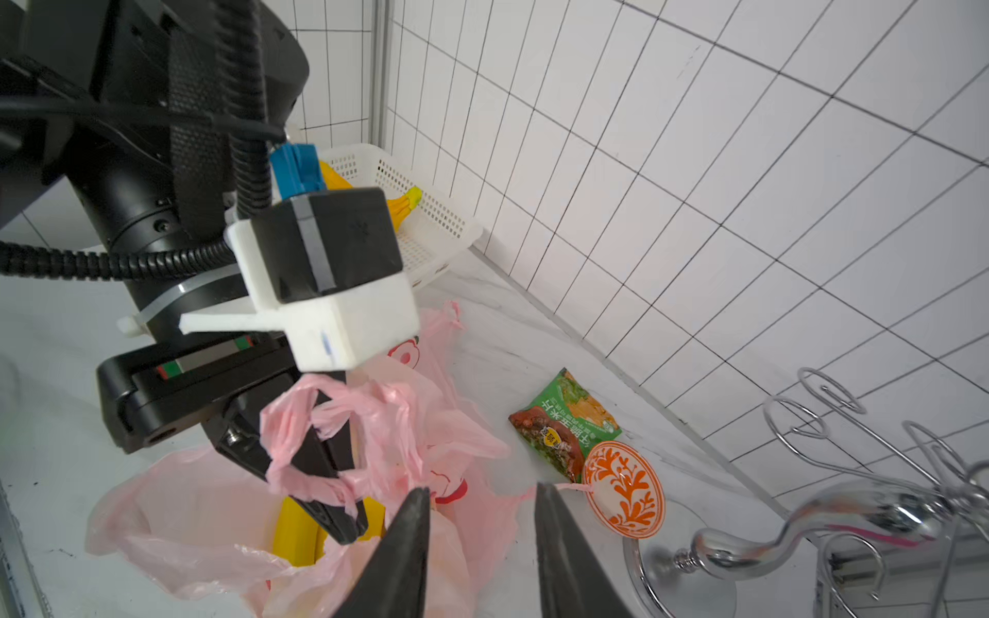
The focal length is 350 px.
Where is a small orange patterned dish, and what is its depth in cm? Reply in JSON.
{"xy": [626, 498], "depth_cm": 49.4}
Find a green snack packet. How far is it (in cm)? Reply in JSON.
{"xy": [564, 421], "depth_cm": 53.5}
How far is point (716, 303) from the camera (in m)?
0.538
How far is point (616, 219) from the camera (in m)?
0.589
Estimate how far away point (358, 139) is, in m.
0.865
